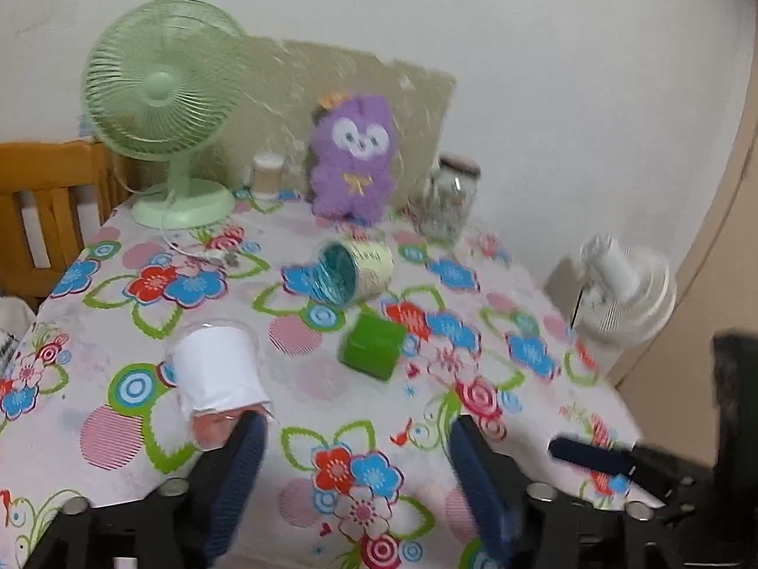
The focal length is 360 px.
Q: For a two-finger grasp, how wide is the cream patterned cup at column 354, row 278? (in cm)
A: It measures about 9.0cm.
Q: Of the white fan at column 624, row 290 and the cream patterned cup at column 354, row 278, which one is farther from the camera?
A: the white fan
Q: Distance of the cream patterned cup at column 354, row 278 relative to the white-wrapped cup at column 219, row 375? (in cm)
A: About 19.8cm, straight-line.
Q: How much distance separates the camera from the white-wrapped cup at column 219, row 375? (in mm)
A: Maybe 222mm.
